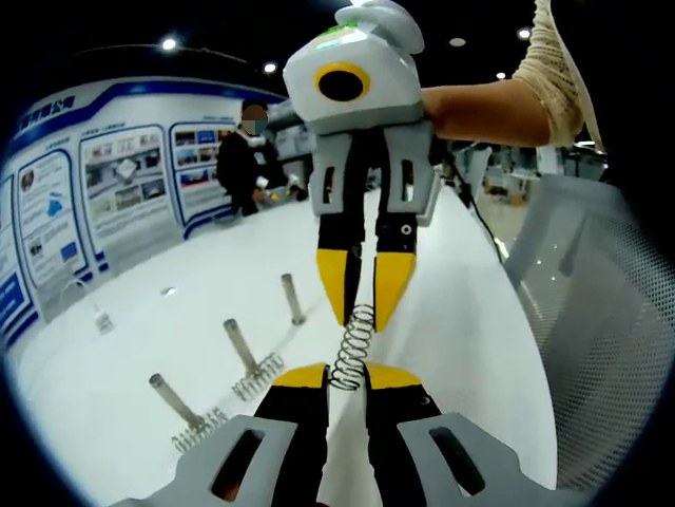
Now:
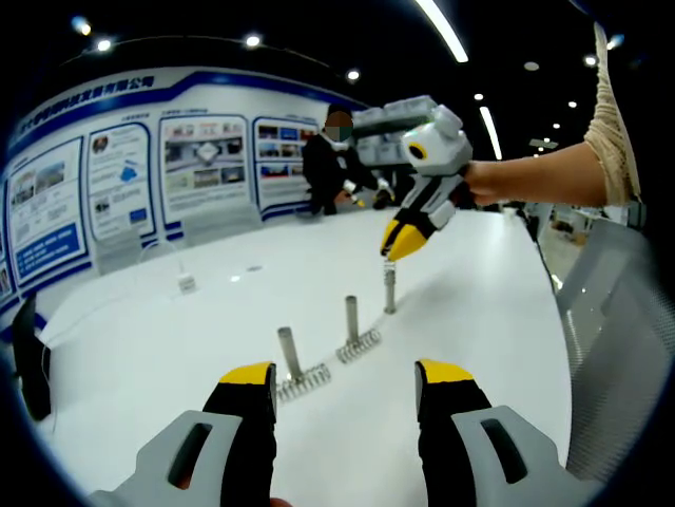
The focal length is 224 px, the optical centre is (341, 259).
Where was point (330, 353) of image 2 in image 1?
[231, 389]
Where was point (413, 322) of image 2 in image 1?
[329, 331]
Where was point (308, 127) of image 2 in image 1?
[225, 127]
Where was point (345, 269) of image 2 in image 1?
[255, 275]
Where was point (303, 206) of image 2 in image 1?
[224, 210]
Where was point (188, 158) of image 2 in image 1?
[108, 180]
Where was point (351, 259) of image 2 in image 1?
[264, 260]
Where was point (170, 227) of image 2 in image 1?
[100, 257]
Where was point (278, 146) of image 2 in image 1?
[196, 151]
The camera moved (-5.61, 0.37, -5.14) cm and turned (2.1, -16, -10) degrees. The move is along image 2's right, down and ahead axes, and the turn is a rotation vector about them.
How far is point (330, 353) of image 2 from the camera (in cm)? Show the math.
In image 1: (231, 389)
Lens distortion: too large to triangulate
Estimated depth ≈ 22.1 cm
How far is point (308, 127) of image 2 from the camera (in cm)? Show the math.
In image 1: (225, 127)
Lens distortion: too large to triangulate
Estimated depth ≈ 238.0 cm
